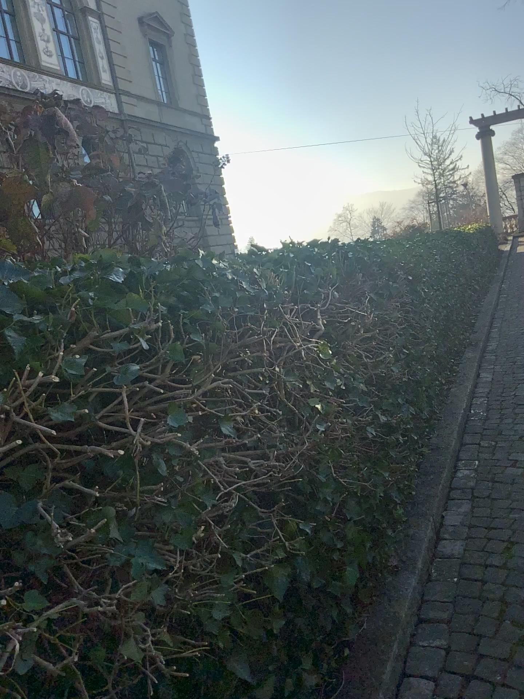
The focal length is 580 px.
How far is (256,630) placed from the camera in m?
1.45

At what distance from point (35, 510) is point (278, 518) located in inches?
32.5

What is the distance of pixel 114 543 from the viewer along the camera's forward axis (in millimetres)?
1171

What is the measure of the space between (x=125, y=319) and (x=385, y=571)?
1.62 metres

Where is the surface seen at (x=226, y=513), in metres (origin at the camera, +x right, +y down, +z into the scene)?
(-0.09, 0.46, 1.54)

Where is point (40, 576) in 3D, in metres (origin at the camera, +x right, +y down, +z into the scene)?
(-0.38, 0.41, 1.00)

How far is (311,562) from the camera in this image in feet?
5.68

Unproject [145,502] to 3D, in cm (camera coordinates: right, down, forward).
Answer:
(-25, 35, 126)

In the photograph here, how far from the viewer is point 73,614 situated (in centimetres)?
104

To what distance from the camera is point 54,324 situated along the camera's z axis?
1224mm

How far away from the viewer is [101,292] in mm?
1416

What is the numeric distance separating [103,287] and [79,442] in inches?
15.5

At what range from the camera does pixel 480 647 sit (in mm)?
2078

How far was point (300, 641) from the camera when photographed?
167 cm

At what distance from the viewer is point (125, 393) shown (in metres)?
1.39

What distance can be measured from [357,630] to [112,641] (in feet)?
4.17
